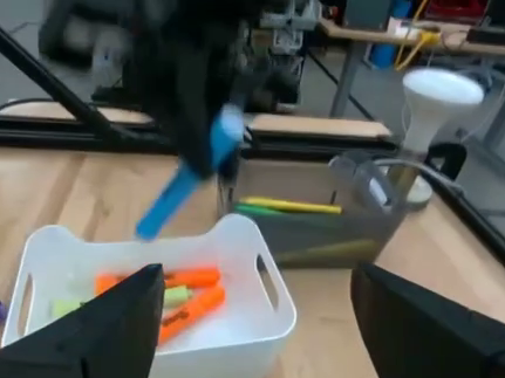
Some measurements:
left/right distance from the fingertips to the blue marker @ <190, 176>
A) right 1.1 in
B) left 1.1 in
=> B
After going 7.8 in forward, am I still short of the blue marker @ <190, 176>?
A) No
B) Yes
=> A
